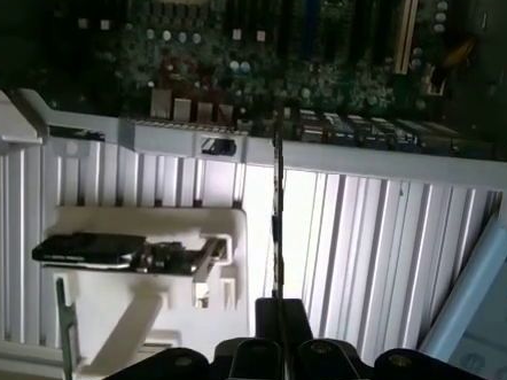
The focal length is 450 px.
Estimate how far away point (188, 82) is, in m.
0.408
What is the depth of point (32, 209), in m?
0.463
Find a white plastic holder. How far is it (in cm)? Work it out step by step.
Location: (133, 316)
Opposite edges: (64, 298), (246, 293)
Span in the image = sqrt((246 - 64)^2 + (298 - 293)^2) = 182 px
Actual span: about 18.2 cm
Distance from the camera = focal length * actual span / span in the image = 450 * 18.2 / 182 = 45.0 cm
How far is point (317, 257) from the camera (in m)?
0.446
